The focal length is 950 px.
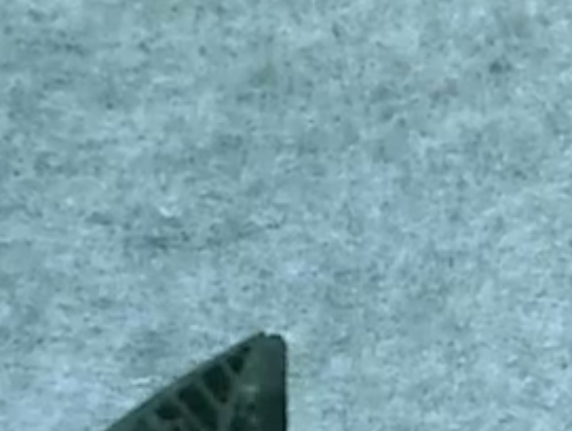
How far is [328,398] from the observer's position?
17.6 centimetres

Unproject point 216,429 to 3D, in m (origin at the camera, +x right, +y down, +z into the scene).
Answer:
(-0.008, 0.024, 0.110)

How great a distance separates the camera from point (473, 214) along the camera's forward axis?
0.171m

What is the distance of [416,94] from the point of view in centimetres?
16.7

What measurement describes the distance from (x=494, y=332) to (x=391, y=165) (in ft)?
0.120

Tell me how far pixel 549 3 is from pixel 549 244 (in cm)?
4.3

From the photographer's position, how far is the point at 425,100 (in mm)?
167

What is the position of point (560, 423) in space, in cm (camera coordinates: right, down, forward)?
(5.1, 3.9, 17.6)

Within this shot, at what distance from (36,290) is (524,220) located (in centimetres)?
8.8

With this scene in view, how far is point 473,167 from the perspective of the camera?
6.67 inches

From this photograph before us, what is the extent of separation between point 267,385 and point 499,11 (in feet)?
0.274

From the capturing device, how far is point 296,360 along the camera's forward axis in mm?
175

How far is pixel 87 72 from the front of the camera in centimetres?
16.6

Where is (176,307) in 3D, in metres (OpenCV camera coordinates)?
(-0.020, 0.016, 0.173)

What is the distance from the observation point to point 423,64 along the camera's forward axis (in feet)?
0.546

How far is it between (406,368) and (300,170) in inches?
1.64

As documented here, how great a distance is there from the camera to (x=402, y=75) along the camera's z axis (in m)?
0.167
